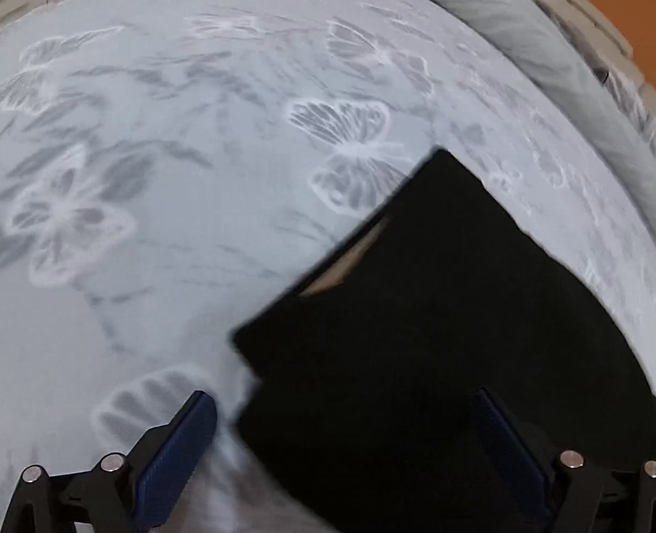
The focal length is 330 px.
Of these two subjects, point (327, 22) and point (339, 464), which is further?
point (327, 22)

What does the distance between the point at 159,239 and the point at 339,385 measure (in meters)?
0.10

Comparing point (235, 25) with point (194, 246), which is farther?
point (235, 25)

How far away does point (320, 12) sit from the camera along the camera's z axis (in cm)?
31.3

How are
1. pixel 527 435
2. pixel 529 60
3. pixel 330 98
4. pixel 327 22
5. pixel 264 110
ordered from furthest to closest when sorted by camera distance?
pixel 529 60
pixel 327 22
pixel 330 98
pixel 264 110
pixel 527 435

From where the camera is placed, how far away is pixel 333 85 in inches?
8.98

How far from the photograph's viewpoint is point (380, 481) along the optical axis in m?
0.11

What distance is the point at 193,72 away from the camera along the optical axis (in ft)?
0.61

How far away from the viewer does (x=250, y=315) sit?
0.13 meters

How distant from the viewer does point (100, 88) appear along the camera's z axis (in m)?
0.15

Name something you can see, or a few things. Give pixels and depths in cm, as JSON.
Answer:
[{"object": "butterfly-print bed sheet", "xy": [127, 216], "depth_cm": 12.7}]

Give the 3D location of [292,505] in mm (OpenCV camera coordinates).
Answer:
(-14, 86, 98)

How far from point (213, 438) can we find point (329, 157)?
6.11 inches

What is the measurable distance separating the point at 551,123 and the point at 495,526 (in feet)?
2.12

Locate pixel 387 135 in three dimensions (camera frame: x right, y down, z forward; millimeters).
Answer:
(41, -92, 219)

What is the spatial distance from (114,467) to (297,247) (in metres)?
0.12

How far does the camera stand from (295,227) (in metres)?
0.15

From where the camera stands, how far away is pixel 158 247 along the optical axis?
0.13 meters
